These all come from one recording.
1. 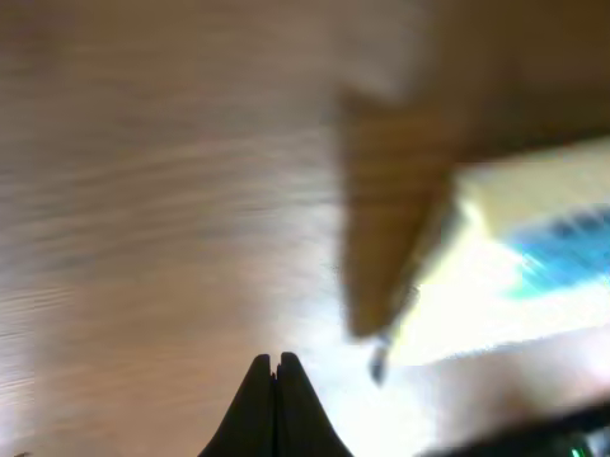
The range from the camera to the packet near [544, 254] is 153 millimeters.
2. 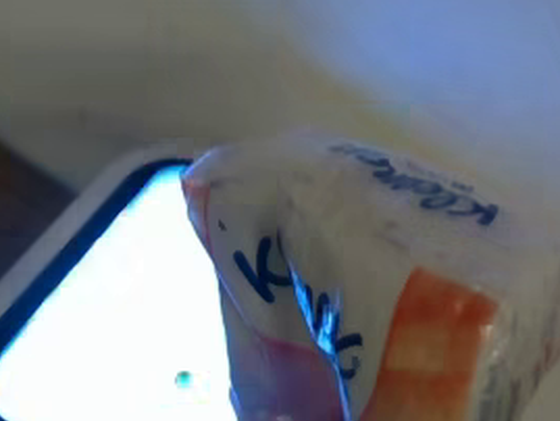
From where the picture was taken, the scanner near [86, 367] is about 175 millimeters away.
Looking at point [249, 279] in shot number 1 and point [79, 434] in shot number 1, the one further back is point [79, 434] in shot number 1.
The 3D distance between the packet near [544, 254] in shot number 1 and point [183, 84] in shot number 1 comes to 136 millimeters.
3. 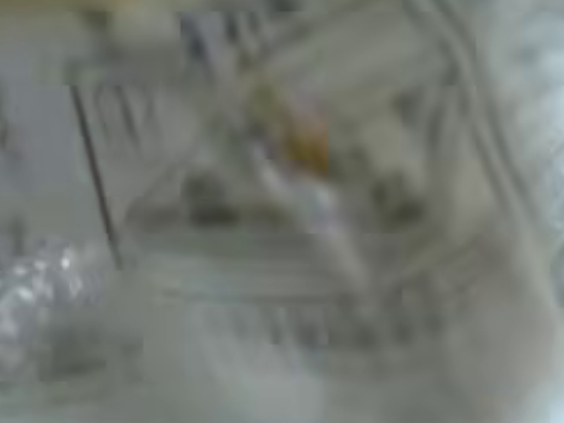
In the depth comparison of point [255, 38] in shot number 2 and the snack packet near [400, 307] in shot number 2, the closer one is the snack packet near [400, 307] in shot number 2.
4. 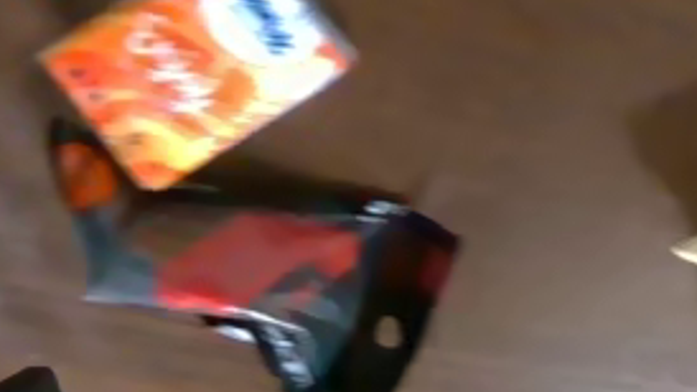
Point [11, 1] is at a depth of 280 millimeters.
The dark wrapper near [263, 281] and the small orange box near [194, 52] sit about 73 millimeters from each other.
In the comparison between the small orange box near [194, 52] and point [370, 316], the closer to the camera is the small orange box near [194, 52].
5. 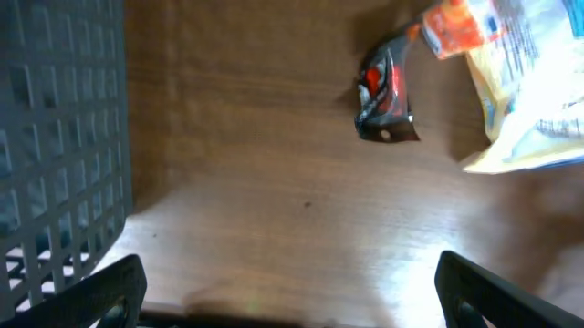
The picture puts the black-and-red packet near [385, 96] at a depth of 308 millimeters.
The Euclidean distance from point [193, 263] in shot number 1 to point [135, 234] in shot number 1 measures 25 millimeters.
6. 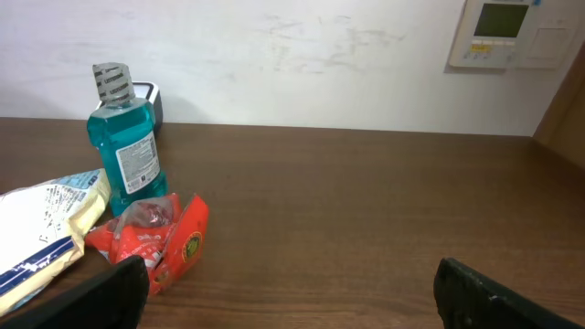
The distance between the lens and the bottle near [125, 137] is 307 millimeters.
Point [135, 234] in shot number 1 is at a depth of 136 millimeters.
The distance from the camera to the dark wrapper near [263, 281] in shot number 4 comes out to 266 millimeters.
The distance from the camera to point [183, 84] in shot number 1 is 112 millimeters.
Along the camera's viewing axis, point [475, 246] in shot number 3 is 99 millimeters out.
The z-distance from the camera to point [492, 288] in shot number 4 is 293 millimeters.
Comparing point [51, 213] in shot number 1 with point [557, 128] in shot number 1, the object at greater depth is point [557, 128] in shot number 1.
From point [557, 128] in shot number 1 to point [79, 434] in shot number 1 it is 254 millimeters.
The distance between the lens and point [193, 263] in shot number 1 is 152 millimeters.
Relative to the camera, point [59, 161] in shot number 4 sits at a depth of 264 millimeters.
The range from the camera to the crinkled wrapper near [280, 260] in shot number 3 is 105 millimeters.
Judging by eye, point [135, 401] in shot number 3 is 112 millimeters from the camera.
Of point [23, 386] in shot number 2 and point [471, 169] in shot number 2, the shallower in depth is point [23, 386] in shot number 2.
